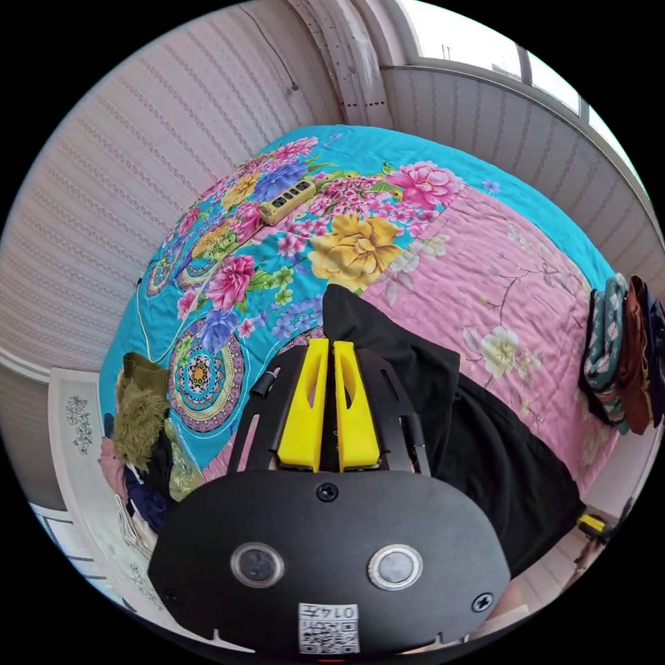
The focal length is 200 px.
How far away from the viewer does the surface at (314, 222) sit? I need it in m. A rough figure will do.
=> 0.49
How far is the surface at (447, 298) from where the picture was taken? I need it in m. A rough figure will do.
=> 0.36
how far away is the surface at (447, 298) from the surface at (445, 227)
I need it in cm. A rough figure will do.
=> 21
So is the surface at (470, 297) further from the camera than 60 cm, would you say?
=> No
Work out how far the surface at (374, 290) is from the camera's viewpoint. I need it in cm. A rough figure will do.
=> 41
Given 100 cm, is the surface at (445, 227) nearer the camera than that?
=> Yes
